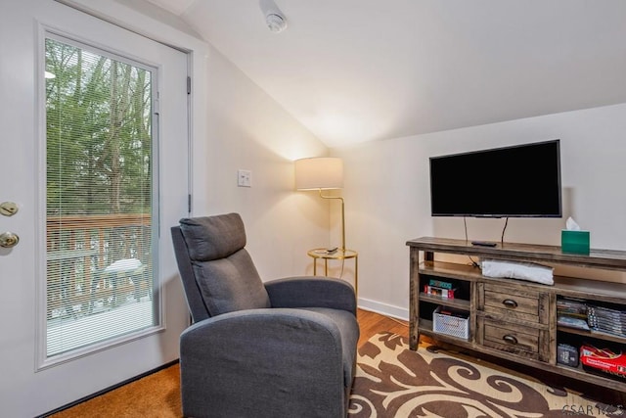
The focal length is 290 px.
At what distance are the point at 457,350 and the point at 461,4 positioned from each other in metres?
2.08

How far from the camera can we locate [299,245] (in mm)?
2682

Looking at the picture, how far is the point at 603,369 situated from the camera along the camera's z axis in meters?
1.44

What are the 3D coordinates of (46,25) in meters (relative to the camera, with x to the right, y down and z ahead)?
(-1.25, -0.86, 1.37)

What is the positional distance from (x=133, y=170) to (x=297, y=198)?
4.38 feet

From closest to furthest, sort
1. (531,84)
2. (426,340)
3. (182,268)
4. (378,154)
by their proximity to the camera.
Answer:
(182,268)
(531,84)
(426,340)
(378,154)

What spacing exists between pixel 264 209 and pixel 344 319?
3.81ft

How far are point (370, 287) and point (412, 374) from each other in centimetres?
107

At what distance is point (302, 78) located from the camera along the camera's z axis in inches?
84.9

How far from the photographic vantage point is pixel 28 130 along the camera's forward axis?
1328 millimetres

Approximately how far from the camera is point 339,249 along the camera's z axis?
2766mm

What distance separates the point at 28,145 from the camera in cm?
133

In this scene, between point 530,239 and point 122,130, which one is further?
point 530,239

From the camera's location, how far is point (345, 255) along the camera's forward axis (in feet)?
7.73

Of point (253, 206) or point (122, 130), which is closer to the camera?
point (122, 130)

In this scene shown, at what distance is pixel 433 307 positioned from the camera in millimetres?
2146

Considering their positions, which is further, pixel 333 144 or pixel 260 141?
pixel 333 144

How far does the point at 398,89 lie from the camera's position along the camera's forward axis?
2.05 meters

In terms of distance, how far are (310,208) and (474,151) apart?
1435 millimetres

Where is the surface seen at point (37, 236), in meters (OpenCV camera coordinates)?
(-1.29, 0.13, 1.36)

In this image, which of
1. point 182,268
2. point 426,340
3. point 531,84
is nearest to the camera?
point 182,268

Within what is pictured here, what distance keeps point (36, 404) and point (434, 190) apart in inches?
99.2

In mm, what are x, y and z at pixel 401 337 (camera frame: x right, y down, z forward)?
(672, 973, 2207)
